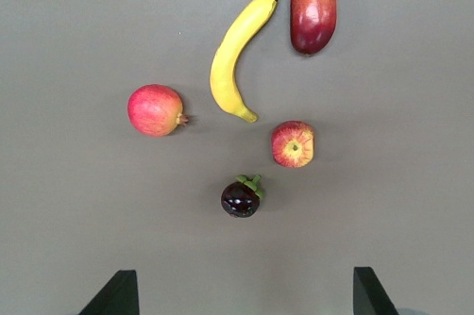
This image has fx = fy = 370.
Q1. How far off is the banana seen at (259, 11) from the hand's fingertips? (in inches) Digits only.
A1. 16.3

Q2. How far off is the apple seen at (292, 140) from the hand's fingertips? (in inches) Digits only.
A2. 14.6

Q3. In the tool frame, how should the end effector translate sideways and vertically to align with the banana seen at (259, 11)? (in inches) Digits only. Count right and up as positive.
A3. (-0.3, 8.2)

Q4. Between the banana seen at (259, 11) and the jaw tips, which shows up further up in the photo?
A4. the banana seen at (259, 11)

